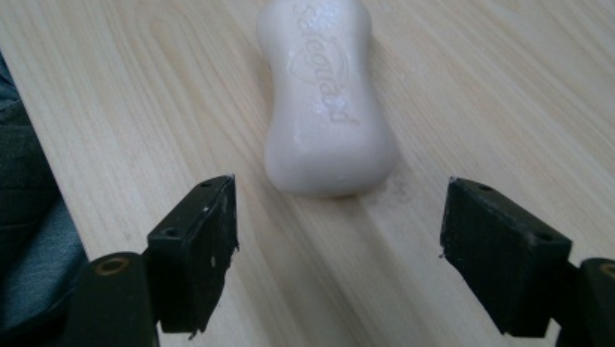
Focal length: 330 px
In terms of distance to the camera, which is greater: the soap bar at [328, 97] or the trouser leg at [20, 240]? trouser leg
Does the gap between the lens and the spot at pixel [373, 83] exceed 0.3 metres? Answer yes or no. no
